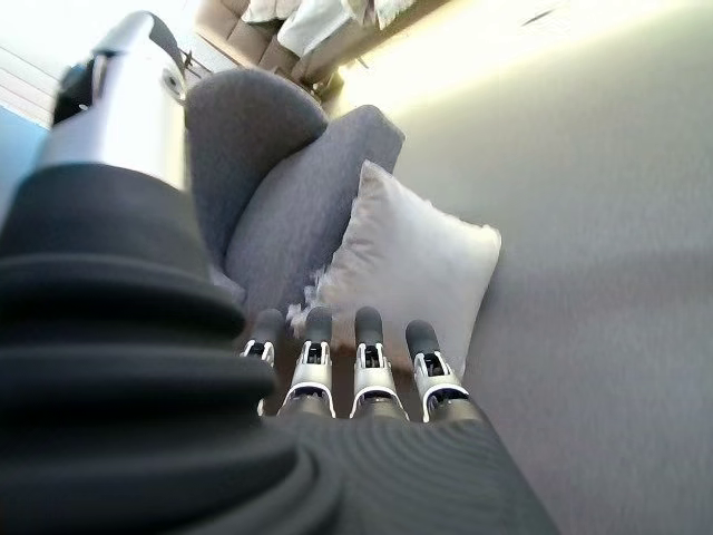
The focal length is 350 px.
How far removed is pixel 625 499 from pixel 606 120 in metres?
0.737

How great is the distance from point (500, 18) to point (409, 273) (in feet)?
3.511

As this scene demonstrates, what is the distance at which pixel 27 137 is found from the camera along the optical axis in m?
1.101

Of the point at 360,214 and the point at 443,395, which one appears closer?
the point at 443,395

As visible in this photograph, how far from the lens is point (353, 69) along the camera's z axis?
6.297 feet

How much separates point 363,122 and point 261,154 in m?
0.431

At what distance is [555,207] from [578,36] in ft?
1.768

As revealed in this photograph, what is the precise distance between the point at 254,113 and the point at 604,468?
3.662 feet

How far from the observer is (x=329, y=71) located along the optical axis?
199.5cm

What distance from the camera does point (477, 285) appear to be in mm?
753

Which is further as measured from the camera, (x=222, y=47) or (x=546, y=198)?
(x=222, y=47)

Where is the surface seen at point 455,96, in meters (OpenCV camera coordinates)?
(0.444, -0.532, 1.258)

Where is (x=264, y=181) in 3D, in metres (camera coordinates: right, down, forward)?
(-0.232, -0.225, 1.212)

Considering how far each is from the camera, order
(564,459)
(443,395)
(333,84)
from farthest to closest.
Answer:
(333,84) > (564,459) > (443,395)

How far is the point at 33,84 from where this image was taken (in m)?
1.624

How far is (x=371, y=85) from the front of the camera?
183.5 centimetres

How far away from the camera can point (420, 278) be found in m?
0.704

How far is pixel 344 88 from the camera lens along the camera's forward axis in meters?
2.099

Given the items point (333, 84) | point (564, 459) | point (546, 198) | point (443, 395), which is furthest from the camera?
point (333, 84)

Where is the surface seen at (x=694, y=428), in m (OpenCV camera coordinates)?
(0.517, 0.261, 0.497)

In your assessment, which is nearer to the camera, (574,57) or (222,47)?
(574,57)

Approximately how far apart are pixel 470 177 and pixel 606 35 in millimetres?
459

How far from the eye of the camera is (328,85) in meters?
2.146
